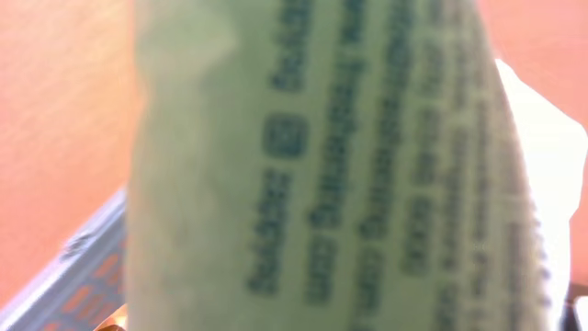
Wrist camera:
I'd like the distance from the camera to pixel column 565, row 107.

32.6 cm

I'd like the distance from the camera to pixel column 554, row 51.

29.9 cm

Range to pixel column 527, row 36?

30.0 cm

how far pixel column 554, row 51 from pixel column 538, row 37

2.2 cm

